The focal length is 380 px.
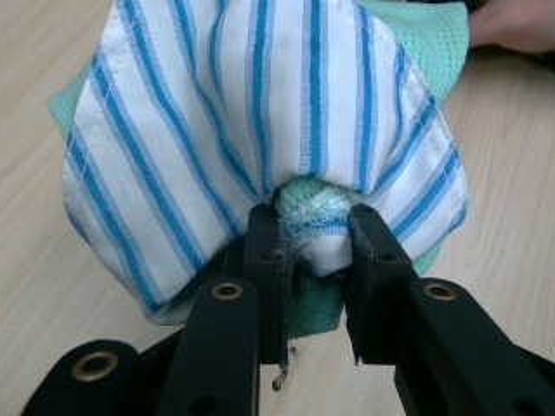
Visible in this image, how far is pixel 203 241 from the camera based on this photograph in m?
0.110

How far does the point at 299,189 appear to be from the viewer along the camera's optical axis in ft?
0.300

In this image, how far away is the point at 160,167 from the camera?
10.4 centimetres

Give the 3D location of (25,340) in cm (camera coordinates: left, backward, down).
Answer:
(14.1, -20.9, 7.4)

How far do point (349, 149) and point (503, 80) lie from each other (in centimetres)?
30.7

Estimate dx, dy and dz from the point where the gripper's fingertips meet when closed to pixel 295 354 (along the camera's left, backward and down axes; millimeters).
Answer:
(-1, -108, 79)

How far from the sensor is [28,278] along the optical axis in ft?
0.726

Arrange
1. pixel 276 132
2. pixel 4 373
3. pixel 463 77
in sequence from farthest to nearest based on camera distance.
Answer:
pixel 463 77
pixel 4 373
pixel 276 132

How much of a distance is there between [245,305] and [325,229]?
30 mm

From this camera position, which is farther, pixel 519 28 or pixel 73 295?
pixel 519 28

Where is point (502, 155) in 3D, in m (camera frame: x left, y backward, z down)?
(-0.175, -0.291, -0.041)

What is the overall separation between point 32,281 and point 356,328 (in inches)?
8.41

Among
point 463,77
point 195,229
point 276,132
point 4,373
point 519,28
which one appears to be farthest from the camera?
point 463,77

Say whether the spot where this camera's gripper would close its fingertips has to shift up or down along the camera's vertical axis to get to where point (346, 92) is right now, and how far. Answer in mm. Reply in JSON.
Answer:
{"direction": "up", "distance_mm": 34}

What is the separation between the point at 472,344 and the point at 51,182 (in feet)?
0.858

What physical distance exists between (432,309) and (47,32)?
344 millimetres

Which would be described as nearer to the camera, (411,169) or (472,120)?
(411,169)

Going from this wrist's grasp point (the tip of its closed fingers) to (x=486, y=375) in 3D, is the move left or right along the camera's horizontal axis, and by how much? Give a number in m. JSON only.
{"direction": "right", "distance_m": 0.019}

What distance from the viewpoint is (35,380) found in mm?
203

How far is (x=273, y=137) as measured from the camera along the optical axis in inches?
3.49

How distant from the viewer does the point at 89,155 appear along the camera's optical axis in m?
0.102

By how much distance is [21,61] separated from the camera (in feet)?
0.917

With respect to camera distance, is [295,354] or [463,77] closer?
[295,354]

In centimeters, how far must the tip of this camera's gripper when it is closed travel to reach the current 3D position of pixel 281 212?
2.3

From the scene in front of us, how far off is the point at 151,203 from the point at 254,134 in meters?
0.038

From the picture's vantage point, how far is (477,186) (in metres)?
0.278

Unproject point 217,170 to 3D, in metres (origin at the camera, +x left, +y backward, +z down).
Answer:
(0.017, -0.107, -0.011)
